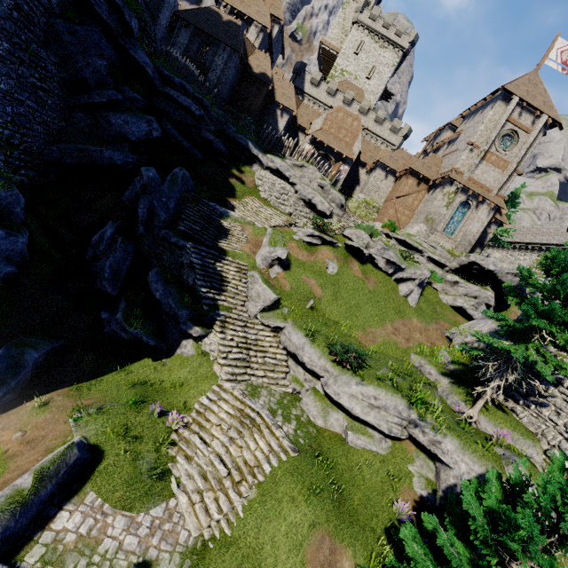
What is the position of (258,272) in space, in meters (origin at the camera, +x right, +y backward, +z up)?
(-1.58, -17.78, 0.75)

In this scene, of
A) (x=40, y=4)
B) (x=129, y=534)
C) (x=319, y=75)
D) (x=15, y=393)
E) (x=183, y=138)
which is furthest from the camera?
(x=319, y=75)

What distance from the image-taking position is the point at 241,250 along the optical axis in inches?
732

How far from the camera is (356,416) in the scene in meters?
12.2

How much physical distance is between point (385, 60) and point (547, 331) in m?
56.1

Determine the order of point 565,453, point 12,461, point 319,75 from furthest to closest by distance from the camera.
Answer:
1. point 319,75
2. point 565,453
3. point 12,461

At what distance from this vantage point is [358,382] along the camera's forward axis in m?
12.4

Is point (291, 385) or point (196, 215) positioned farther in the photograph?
point (196, 215)

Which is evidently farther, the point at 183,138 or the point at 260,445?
the point at 183,138

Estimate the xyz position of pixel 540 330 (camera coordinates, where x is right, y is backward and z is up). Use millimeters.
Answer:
(11775, -13016, -2135)

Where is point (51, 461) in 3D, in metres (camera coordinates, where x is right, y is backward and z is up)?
(-5.89, -7.18, -4.48)

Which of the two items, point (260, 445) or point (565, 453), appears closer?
point (260, 445)

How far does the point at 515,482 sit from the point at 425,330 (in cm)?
1548

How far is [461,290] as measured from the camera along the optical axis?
83.7 feet

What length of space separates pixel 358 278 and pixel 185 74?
21.6 metres

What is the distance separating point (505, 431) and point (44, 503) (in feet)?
51.1

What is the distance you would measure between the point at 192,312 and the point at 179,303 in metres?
0.76

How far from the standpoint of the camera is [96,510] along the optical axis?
7.57 meters

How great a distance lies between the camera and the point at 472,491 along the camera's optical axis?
6.62 metres

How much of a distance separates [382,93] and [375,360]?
53.9 meters

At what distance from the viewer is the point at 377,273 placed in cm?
2273

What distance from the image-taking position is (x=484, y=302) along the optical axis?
25172mm

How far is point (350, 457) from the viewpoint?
11023mm
